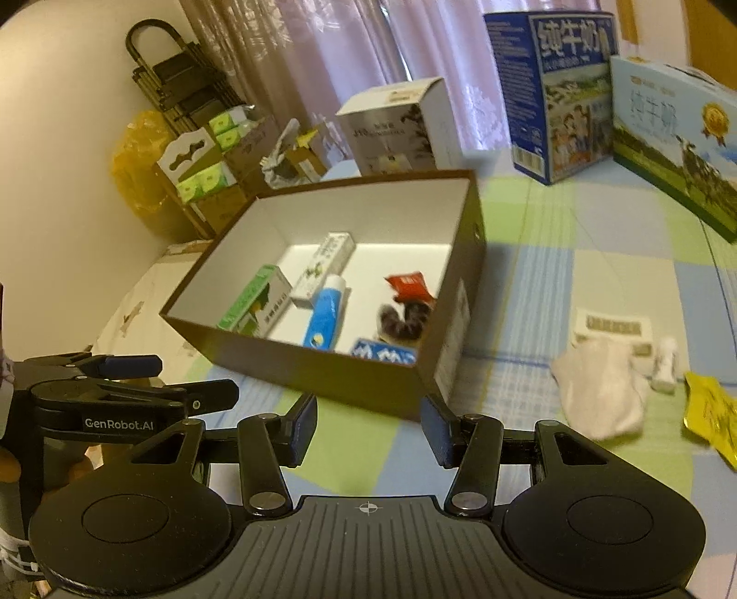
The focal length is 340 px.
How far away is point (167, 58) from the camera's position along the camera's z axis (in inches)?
48.13

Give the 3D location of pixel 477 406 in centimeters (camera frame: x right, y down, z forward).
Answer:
(10.3, 8.2, 30.8)

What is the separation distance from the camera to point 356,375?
269 millimetres

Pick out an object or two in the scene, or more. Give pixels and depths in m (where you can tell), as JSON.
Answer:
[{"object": "white cloth", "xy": [604, 390], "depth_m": 0.225}, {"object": "yellow packet", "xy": [712, 413]}, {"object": "small white bottle", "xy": [666, 364]}]

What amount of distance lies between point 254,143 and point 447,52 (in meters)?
0.874

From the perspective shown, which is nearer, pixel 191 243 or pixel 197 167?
pixel 197 167

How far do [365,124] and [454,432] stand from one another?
1.521 feet

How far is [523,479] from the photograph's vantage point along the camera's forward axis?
24.7 cm

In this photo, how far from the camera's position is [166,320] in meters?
0.382

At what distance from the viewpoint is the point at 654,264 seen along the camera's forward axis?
31.9cm

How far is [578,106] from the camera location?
0.383m

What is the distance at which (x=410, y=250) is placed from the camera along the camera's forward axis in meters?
0.470

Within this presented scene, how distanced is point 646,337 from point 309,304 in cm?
39.9

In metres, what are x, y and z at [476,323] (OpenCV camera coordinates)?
(0.118, 0.004, 0.366)

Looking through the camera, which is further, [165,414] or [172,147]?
[172,147]

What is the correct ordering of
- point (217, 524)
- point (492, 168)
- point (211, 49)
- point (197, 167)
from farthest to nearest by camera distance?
point (211, 49), point (197, 167), point (492, 168), point (217, 524)

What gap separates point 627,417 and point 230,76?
219.2cm

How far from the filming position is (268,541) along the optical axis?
4.6cm
